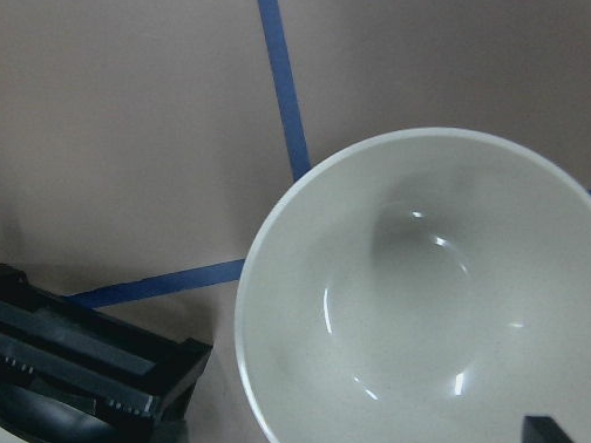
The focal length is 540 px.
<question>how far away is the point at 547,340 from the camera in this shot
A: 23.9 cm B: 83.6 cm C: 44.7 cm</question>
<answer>A</answer>
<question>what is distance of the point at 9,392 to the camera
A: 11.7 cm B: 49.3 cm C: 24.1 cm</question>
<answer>C</answer>
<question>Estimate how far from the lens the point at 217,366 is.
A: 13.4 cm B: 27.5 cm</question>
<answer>B</answer>
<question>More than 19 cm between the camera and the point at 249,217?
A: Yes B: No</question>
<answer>A</answer>
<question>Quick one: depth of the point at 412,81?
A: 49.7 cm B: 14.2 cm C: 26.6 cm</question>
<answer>C</answer>
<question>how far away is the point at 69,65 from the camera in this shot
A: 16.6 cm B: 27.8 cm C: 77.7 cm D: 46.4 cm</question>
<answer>B</answer>
